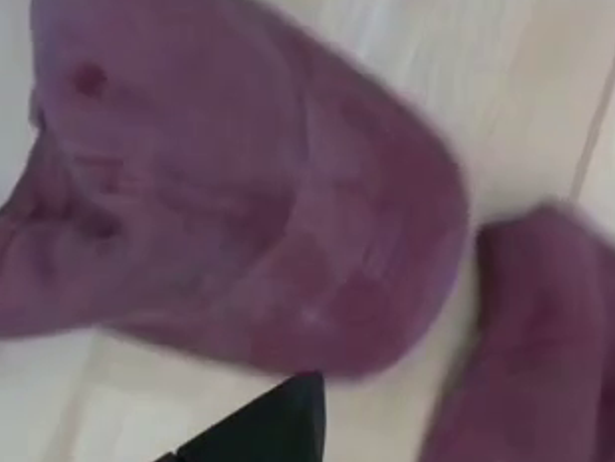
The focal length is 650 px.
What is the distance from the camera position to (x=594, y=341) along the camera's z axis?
0.870 feet

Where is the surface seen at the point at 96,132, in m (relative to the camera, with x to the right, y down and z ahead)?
(-0.067, -0.031, 0.226)

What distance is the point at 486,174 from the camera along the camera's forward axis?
0.305 m

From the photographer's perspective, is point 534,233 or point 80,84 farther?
point 534,233

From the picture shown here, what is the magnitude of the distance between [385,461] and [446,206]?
0.432 ft

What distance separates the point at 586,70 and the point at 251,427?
0.933ft

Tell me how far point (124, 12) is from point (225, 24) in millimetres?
33

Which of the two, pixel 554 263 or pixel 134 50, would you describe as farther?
pixel 554 263

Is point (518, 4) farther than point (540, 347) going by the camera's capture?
Yes

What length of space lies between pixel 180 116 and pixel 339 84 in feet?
0.257

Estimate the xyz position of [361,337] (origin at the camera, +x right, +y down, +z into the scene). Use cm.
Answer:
(2.3, 4.5, 27.1)

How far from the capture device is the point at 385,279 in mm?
262

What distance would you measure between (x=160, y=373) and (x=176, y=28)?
152 millimetres

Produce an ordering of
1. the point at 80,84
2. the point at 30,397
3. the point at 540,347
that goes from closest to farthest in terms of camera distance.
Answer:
the point at 80,84
the point at 540,347
the point at 30,397

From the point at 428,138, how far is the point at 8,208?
0.547 feet

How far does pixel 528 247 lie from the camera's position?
27.9cm

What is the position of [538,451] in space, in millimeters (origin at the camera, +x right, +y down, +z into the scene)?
(97, 93, 255)

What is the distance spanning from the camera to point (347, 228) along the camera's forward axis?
0.257 m

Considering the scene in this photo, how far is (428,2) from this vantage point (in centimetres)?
30.0

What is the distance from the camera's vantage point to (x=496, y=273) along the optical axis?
288 mm

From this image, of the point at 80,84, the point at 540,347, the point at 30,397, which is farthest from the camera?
the point at 30,397

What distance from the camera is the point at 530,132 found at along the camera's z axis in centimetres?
30.5

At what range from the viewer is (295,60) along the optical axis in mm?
253
